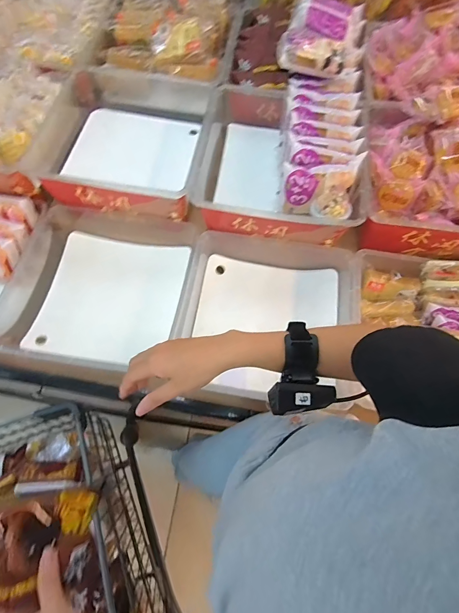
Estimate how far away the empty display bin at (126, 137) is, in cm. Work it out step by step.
Edge pixels: (43, 135), (200, 163)
Real size ≈ 33.0 cm
Size in pixels = √((200 - 43)² + (163 - 135)²) = 159 px
Focal length ≈ 340 px
Distance = focal length × real size / size in pixels = 340 × 33.0 / 159 = 70.6 cm
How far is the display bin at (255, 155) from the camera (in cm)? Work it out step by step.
Edge pixels: (190, 190), (364, 190)
Real size ≈ 34.3 cm
Size in pixels = 364 - 190 = 174 px
Distance = focal length × real size / size in pixels = 340 × 34.3 / 174 = 67.0 cm
